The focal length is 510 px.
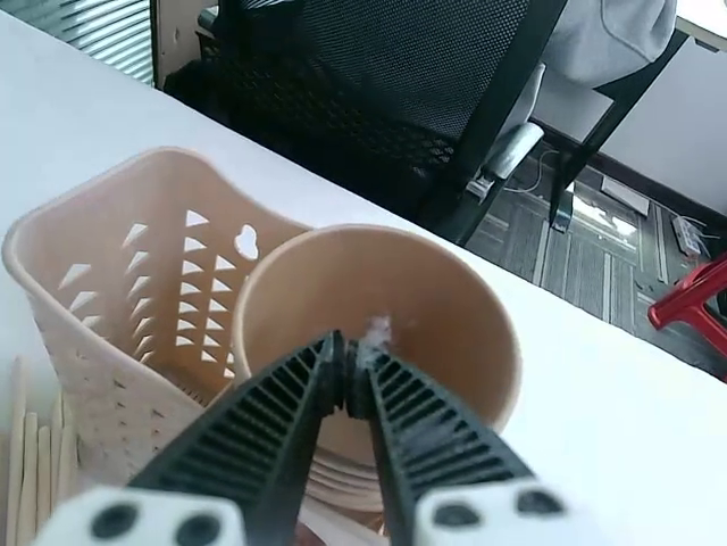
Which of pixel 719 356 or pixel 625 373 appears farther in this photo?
pixel 719 356

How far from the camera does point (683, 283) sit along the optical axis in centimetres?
148.9

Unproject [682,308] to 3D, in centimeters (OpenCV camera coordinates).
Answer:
(90.0, 12.0, 143.4)

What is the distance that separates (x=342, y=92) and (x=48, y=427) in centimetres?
51.8

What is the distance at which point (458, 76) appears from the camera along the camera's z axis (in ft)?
1.922

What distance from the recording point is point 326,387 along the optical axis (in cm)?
12.1

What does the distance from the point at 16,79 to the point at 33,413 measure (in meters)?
0.274

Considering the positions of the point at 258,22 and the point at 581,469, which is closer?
the point at 581,469

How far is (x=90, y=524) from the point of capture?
7.2cm

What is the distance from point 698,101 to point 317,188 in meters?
1.760

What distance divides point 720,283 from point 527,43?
1149 millimetres

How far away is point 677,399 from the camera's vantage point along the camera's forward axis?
0.390 m

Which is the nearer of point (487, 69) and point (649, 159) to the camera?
point (487, 69)

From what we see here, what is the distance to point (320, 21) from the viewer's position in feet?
2.012

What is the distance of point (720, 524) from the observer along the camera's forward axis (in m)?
0.335

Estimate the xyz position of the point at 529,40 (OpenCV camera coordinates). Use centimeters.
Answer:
(17.7, -23.0, 53.0)

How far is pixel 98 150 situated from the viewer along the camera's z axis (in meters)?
0.378

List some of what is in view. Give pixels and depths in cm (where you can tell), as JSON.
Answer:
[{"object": "black mesh chair", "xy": [375, 102]}, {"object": "red stool", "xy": [693, 308], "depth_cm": 141.3}]
